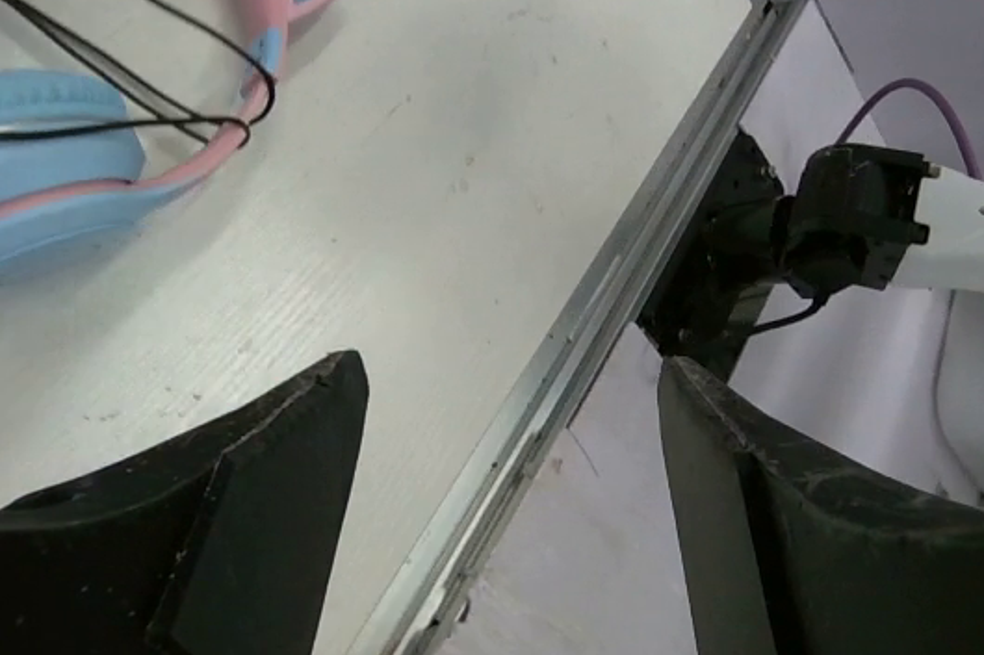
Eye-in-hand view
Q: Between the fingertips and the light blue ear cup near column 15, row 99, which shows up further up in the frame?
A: the light blue ear cup near column 15, row 99
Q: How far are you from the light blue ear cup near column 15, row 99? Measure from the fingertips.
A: 190 mm
